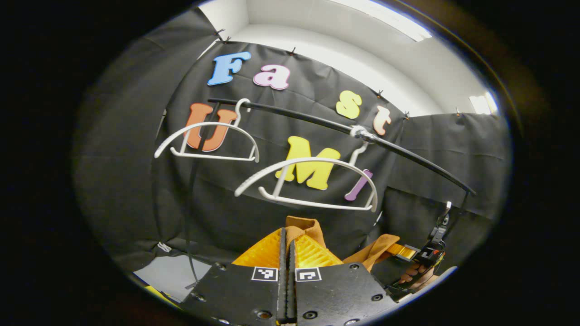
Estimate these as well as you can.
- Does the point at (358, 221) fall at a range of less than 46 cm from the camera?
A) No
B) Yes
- A
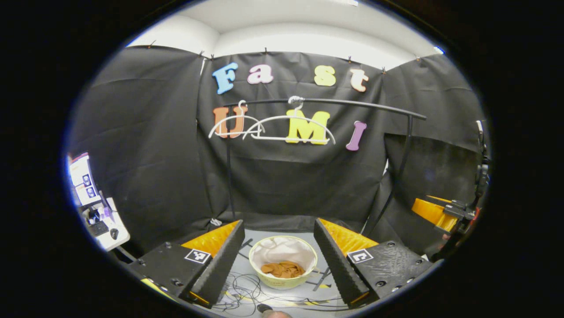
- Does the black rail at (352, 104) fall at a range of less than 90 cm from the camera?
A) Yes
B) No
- A
